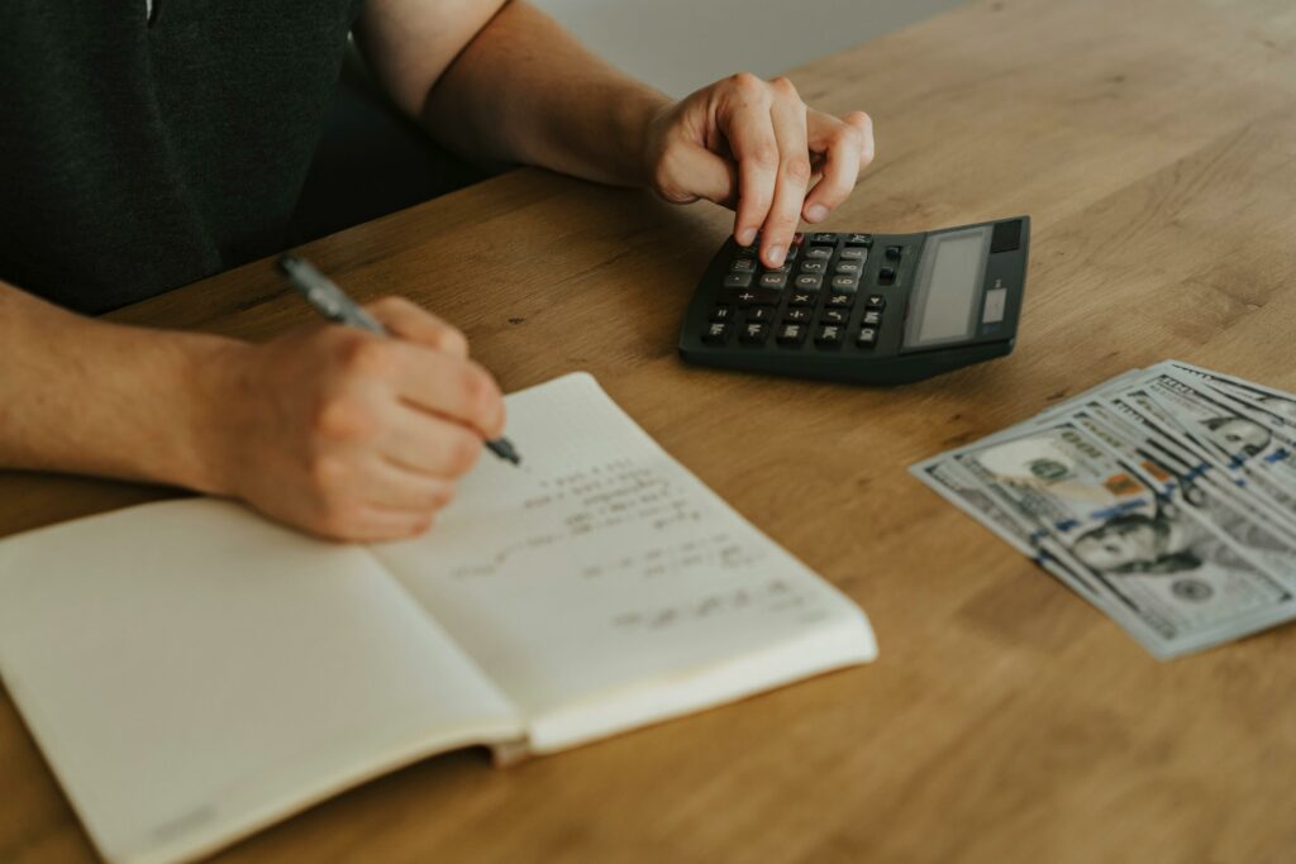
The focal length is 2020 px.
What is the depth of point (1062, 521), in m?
0.75
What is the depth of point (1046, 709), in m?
0.68
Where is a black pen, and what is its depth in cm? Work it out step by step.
Location: (352, 318)
Edges: (281, 256), (520, 463)
Size in pixels = sqrt((520 - 281)**2 + (463 - 256)**2) = 316 px
Real size ~ 11.5 cm
Depth = focal length * real size / size in pixels = 2020 * 11.5 / 316 = 73.5 cm
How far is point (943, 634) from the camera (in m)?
0.71
